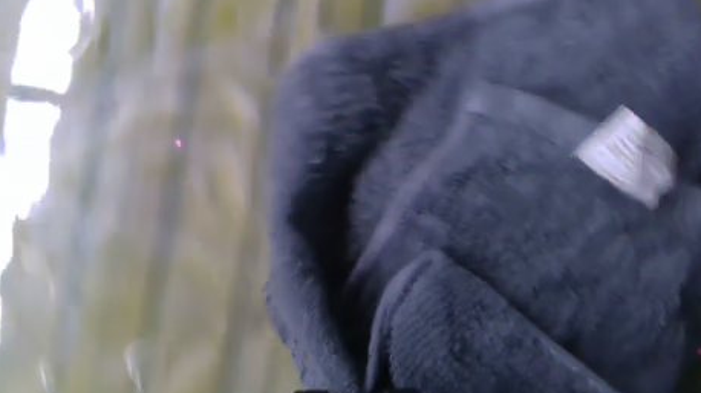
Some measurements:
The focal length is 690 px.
1. How far away does the cloth at (x=533, y=245) sit from the point where this was shot?
A. 152 cm B. 24 cm C. 82 cm D. 45 cm
B.
2. How much greater is the camera distance to the spot at (x=227, y=64) than to the spot at (x=637, y=167)?
A. 5 cm B. 8 cm
B.
3. From the camera, how far is the spot at (x=228, y=326)?
A. 16 cm B. 32 cm
B.
4. whats closer to the camera the spot at (x=319, y=179) or the spot at (x=61, y=265)
A. the spot at (x=61, y=265) B. the spot at (x=319, y=179)
B.
5. From this vantage point, how far off is the spot at (x=384, y=2)?
A. 137 cm B. 66 cm C. 32 cm
C.
6. Guess how far the spot at (x=71, y=214) is from the lens.
A. 33 cm B. 56 cm
A.
